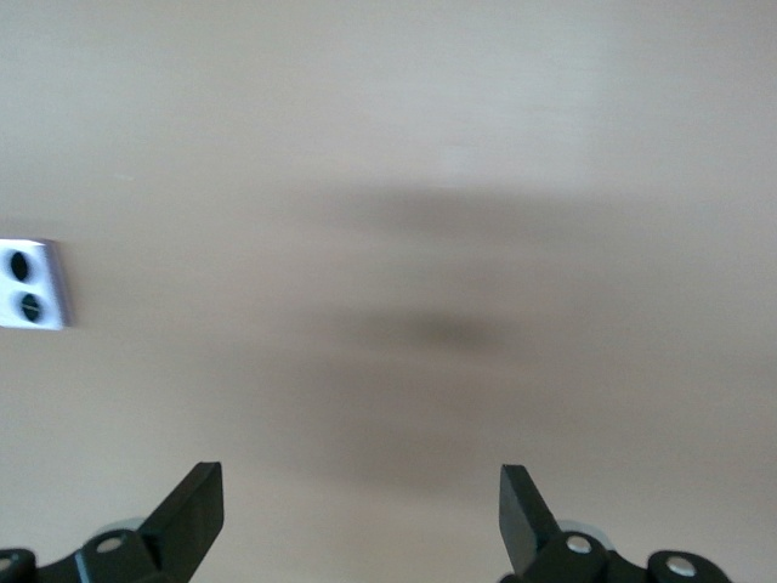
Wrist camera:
**Question:** Where do I need to move, side to side and up and down, to be pointing at the lilac-white phone, in cm? Answer in a sentence.
**Answer:** To point right at the lilac-white phone, I need to shift 32.4cm left and 5.1cm up.

**Question:** how far away is the lilac-white phone from the camera in this shot
In cm, please. Answer in a sentence.
**Answer:** The z-distance from the camera to the lilac-white phone is 43.1cm.

